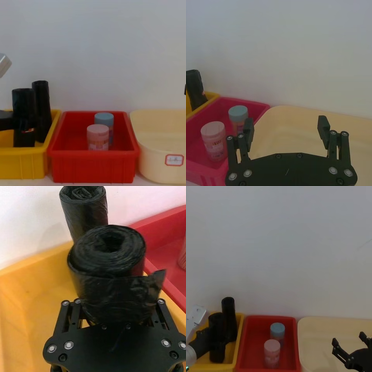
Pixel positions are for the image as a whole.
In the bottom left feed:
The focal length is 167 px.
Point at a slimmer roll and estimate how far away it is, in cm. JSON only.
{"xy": [84, 203], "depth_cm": 14.0}
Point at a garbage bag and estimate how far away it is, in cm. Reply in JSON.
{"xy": [107, 264], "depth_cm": 9.0}
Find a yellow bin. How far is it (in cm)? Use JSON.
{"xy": [18, 298], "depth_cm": 25.5}
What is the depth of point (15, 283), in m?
0.24
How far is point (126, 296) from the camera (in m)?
0.10
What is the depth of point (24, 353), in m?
0.21
